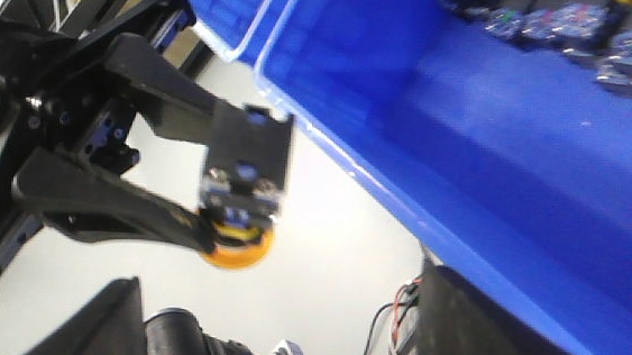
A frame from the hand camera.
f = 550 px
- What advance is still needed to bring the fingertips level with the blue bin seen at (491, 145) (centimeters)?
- Around 35.3cm to go.
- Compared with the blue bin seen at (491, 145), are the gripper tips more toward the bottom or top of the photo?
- The gripper tips are nearer the bottom of the photo than the blue bin seen at (491, 145).
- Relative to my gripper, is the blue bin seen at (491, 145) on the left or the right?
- It's right for the blue bin seen at (491, 145).
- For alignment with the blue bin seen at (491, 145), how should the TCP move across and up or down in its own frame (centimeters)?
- Shift 18.4cm right and 8.3cm down.
